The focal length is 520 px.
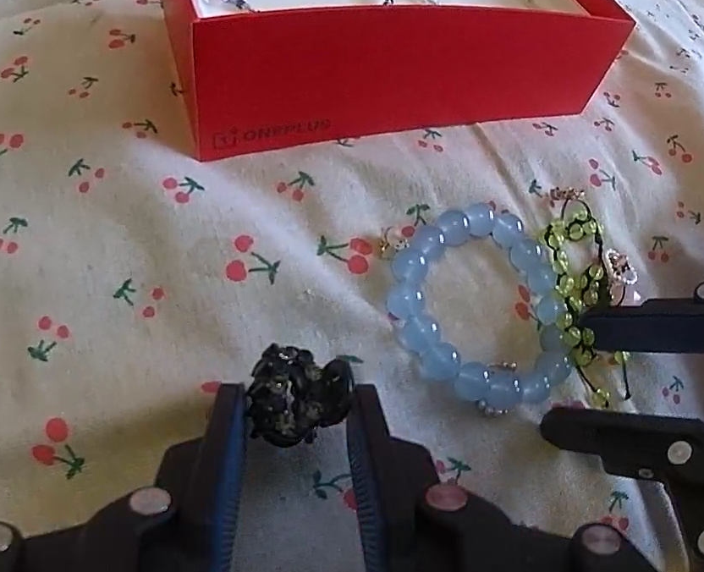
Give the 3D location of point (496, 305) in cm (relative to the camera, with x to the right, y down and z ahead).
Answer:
(4.7, 0.6, 16.5)

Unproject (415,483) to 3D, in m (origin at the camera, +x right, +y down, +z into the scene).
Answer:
(0.012, 0.034, 0.086)

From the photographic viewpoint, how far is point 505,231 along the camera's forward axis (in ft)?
0.581

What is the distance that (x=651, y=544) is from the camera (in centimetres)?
13.4

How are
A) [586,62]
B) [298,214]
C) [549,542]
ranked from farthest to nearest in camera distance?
[586,62]
[298,214]
[549,542]

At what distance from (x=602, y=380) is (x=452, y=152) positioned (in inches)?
3.85

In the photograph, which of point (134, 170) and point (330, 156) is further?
point (330, 156)

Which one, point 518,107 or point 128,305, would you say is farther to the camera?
point 518,107

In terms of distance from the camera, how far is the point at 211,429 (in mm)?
99

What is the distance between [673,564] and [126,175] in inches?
8.66

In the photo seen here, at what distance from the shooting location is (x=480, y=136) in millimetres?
195

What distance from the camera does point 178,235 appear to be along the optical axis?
0.146 metres

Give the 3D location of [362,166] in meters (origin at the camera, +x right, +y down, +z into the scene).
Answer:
(0.004, -0.041, 0.175)

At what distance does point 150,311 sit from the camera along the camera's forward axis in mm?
137

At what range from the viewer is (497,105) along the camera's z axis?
0.634 ft

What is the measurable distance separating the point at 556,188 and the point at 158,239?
147 mm

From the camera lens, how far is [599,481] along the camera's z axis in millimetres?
143

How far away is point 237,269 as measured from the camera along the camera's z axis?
147 mm

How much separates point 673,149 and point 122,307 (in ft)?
0.825

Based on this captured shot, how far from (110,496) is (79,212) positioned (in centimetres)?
8.5

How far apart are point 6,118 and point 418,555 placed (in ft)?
0.614

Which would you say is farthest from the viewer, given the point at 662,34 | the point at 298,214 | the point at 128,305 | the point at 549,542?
the point at 662,34

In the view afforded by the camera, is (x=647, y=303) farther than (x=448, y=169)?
No
